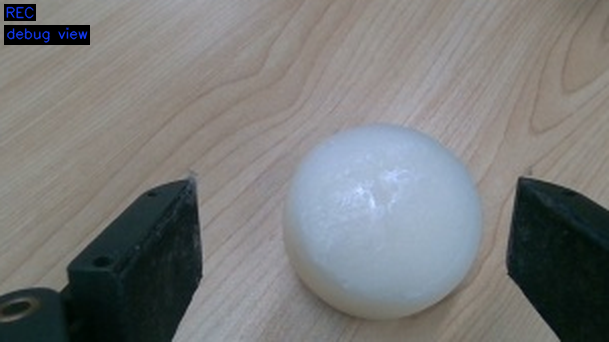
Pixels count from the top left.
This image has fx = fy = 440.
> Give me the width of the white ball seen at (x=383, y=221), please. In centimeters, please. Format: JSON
{"estimate_cm": 6.2}
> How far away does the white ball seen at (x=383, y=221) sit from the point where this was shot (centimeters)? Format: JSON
{"estimate_cm": 13.5}
